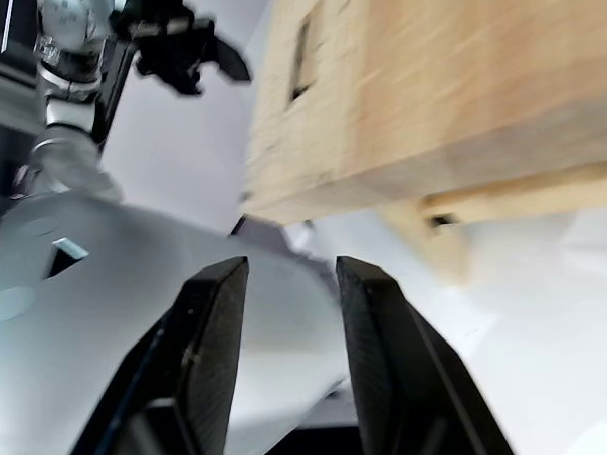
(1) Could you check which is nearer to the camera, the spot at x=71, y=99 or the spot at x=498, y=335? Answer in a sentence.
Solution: It looks like the spot at x=498, y=335 is nearer.
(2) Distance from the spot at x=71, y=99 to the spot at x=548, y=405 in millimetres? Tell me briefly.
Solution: Roughly 592 millimetres in a straight line.
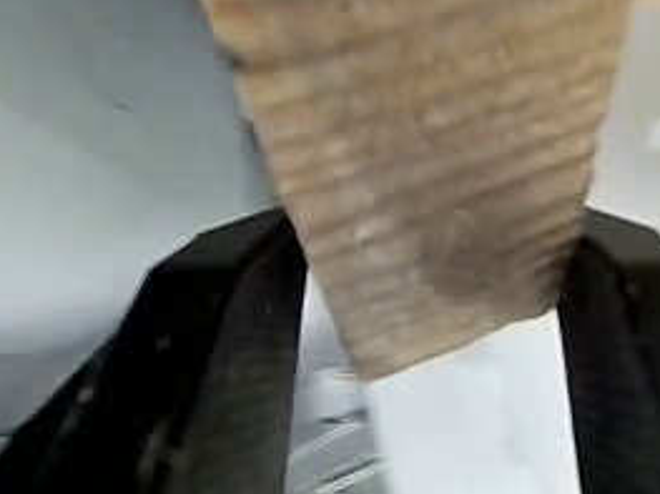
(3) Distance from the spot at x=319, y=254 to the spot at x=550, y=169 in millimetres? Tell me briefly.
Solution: Roughly 25 millimetres in a straight line.
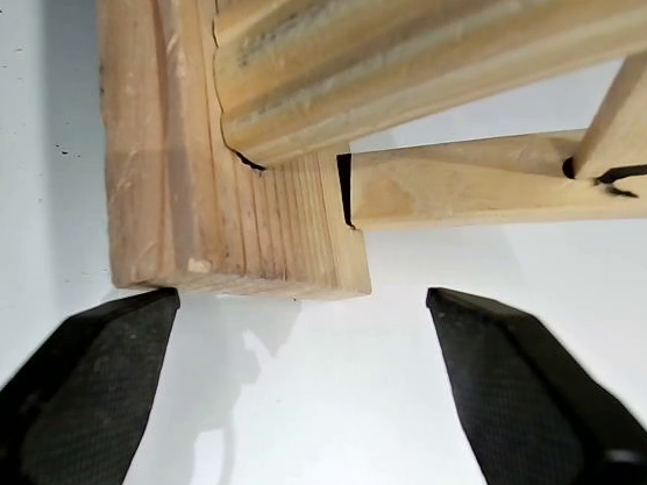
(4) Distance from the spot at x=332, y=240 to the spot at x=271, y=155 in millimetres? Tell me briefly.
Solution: Roughly 60 millimetres in a straight line.
